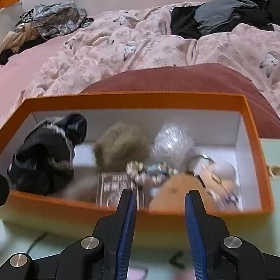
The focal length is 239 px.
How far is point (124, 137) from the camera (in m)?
0.22
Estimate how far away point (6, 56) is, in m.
1.09
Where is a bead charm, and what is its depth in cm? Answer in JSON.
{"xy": [150, 172], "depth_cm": 20.3}
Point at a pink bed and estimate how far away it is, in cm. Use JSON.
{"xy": [198, 53], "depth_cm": 64.0}
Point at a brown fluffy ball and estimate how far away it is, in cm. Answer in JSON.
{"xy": [121, 145], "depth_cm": 21.5}
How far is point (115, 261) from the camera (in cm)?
6.9
